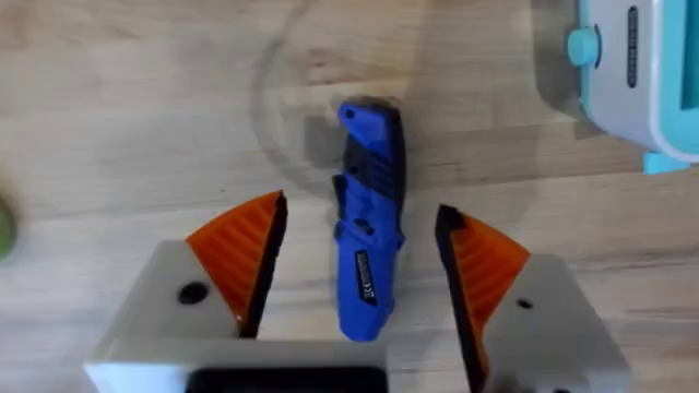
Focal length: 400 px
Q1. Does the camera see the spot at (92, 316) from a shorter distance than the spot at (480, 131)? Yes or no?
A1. No

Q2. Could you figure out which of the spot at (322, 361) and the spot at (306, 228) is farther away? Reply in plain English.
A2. Measured from the camera, the farther of the spot at (322, 361) and the spot at (306, 228) is the spot at (306, 228).

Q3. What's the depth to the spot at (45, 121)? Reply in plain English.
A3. From the viewpoint of this photo, the spot at (45, 121) is 0.310m away.

